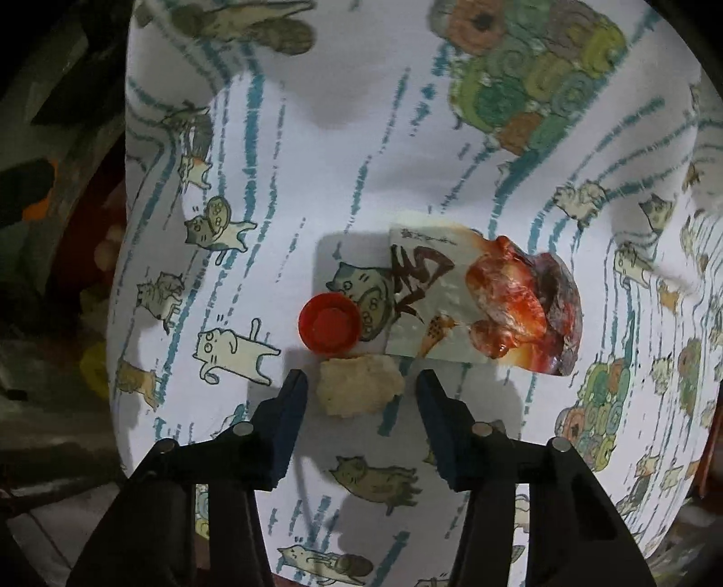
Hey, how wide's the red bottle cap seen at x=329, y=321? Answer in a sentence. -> The real width of the red bottle cap seen at x=329, y=321 is roughly 3.0 centimeters.
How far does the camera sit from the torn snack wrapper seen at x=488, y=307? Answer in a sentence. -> Looking through the camera, the torn snack wrapper seen at x=488, y=307 is about 11.6 centimeters away.
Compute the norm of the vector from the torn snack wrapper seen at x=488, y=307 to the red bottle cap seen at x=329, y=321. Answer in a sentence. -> The distance from the torn snack wrapper seen at x=488, y=307 to the red bottle cap seen at x=329, y=321 is 7.5 centimeters.
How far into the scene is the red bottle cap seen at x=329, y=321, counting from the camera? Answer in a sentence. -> The camera is separated from the red bottle cap seen at x=329, y=321 by 13.2 centimeters.
